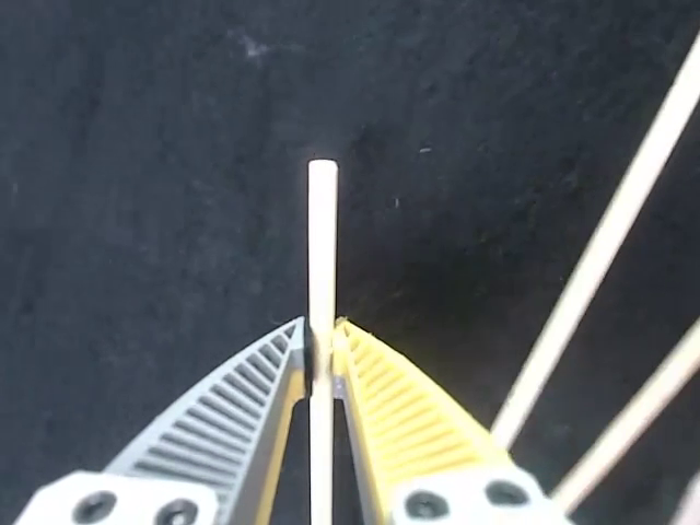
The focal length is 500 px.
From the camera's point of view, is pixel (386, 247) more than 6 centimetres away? Yes
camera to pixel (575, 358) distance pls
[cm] 13.7 centimetres
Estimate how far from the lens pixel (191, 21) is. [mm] 106 millimetres
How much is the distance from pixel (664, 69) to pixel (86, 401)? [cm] 17.1 centimetres
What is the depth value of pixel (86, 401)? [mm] 146 millimetres
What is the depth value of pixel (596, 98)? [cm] 11.1 centimetres
